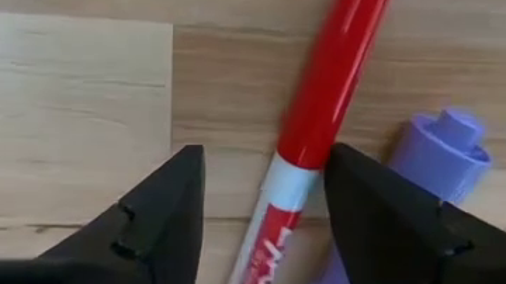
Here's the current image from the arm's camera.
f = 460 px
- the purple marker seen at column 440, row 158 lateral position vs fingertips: right by 36 mm
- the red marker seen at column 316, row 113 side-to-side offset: right by 9 mm
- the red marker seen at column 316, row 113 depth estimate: 101 mm
